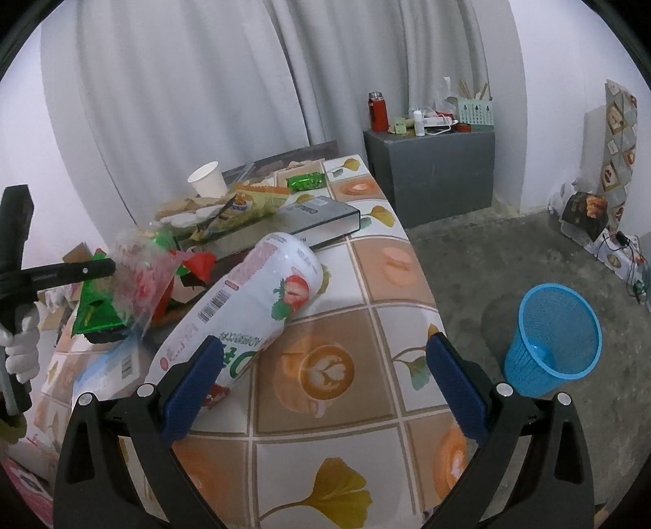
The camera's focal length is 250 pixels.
### As seen in the photo, which lies farther from the camera: point (268, 124) or the large white strawberry bottle? Answer in a sentence.
Of point (268, 124) and the large white strawberry bottle, the more distant from the viewpoint is point (268, 124).

### Find the grey cabinet. Give the pixel, then the depth in centimetres.
(431, 171), 92.2 cm

### Give the pixel coordinates of a grey box.
(301, 221)

